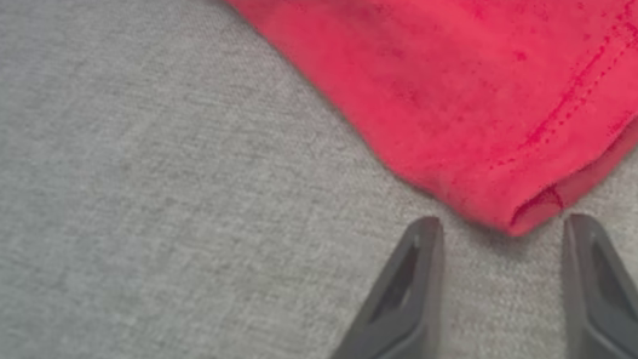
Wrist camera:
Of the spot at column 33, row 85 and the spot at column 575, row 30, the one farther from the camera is the spot at column 33, row 85.
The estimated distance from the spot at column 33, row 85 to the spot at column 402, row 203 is 10 cm.
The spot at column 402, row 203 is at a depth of 12 cm.
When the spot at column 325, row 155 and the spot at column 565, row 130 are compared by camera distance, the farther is the spot at column 325, row 155.
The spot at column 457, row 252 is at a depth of 10 cm.
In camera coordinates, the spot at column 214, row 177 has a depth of 13 cm.
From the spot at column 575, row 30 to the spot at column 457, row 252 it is 5 cm.
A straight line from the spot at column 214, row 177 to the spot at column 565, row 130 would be 7 cm long.
